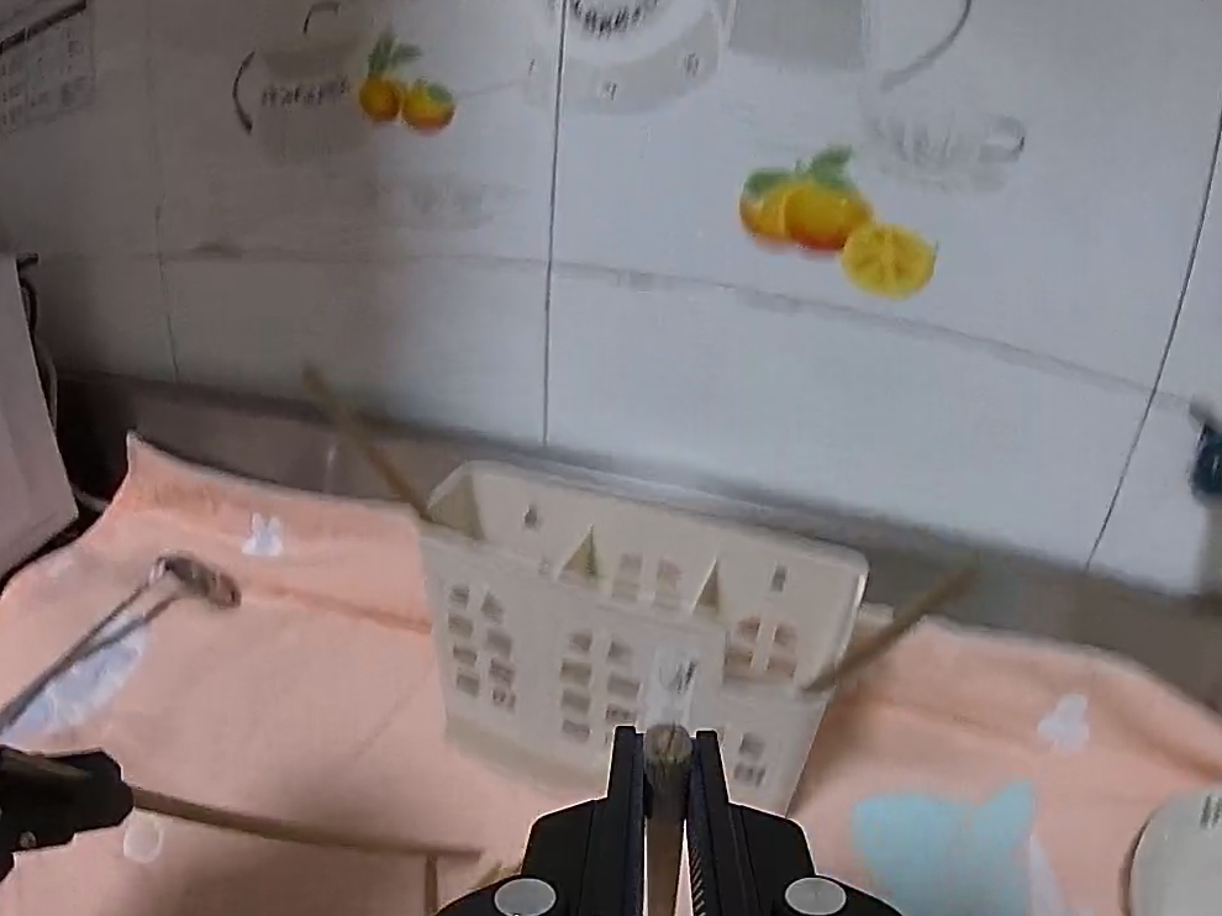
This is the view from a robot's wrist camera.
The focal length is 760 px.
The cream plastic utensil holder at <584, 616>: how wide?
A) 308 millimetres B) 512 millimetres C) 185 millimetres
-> C
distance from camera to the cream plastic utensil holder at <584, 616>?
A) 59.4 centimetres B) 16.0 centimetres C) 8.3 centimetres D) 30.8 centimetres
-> D
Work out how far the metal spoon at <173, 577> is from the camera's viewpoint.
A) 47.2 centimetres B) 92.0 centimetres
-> A
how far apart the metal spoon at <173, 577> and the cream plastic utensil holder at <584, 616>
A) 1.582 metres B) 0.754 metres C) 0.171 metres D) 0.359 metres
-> D
